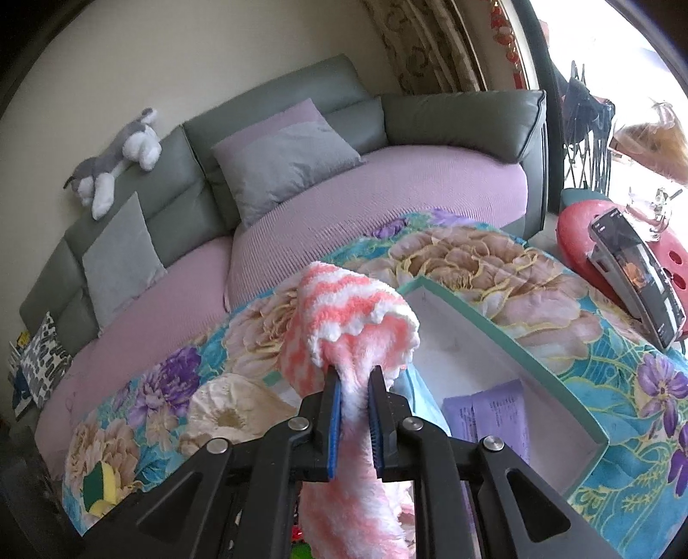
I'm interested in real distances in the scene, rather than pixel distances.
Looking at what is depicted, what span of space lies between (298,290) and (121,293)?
92.6 cm

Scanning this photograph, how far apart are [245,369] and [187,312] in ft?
1.00

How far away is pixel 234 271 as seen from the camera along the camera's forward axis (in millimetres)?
556

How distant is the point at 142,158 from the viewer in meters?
0.66

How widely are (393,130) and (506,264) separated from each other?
0.88 m

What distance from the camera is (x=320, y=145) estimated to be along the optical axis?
0.70 metres

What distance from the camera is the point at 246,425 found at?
0.14m

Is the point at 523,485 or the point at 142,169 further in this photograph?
the point at 142,169

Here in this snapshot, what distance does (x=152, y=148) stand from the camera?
0.67 meters

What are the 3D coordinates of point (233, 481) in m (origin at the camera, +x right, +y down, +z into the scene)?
(-0.034, 0.053, 0.060)

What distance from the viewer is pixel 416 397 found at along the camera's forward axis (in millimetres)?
147

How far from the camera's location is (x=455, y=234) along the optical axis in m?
0.34

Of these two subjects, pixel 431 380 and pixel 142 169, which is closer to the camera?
pixel 431 380

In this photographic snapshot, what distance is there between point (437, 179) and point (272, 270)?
1.317 feet

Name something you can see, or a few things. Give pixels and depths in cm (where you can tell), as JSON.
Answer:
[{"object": "purple packet", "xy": [494, 408], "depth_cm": 16.2}, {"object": "red stool", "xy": [580, 232]}, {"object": "pink-and-white zigzag fluffy towel", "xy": [348, 310], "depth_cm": 11.8}, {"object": "teal-rimmed box", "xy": [508, 339], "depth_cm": 17.9}]

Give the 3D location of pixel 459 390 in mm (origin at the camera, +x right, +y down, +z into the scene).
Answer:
(89, 70, 193)

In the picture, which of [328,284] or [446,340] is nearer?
[328,284]

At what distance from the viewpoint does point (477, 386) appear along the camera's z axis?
18.8cm
